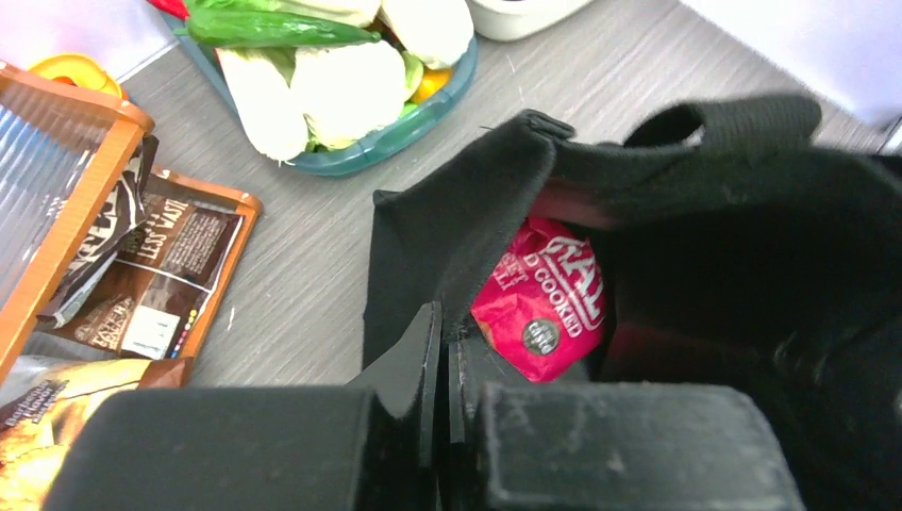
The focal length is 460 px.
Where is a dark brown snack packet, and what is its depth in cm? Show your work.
Location: (120, 217)
Edge pixels: (57, 327), (152, 162)
Size in the image = √((152 − 57)² + (327 − 162)²) = 190 px
Physical size ≈ 14.3 cm
Distance = focal length × physical size / size in the image = 460 × 14.3 / 190 = 34.6 cm
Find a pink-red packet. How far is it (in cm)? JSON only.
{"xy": [536, 311], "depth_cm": 39.0}
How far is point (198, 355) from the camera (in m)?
0.45
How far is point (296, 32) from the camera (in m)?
0.39
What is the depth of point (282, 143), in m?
0.39
